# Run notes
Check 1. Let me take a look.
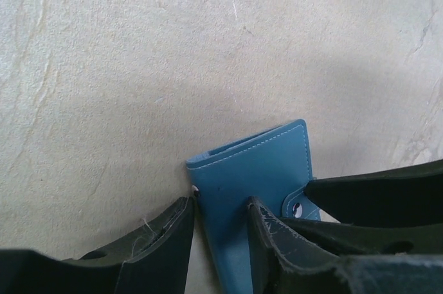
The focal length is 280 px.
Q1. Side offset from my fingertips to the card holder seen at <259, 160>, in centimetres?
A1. right: 2.2 cm

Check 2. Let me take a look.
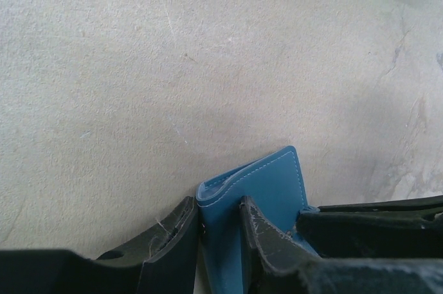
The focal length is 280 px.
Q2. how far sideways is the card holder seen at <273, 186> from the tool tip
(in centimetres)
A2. right: 3.1 cm

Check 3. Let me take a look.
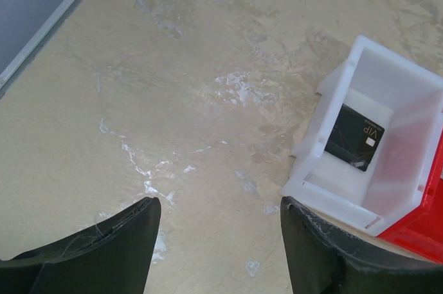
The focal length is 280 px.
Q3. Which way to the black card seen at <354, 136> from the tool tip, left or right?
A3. right

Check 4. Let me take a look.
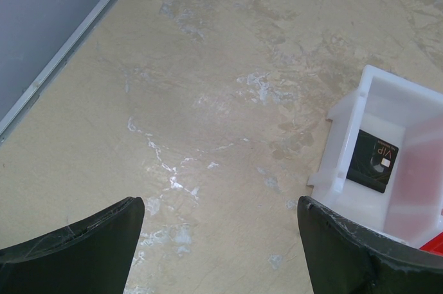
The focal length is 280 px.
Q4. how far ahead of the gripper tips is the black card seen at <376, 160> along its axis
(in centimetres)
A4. 15.0 cm

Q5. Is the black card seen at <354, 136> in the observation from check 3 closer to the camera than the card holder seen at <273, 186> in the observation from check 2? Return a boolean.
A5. false

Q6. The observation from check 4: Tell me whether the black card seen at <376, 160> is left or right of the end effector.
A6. right

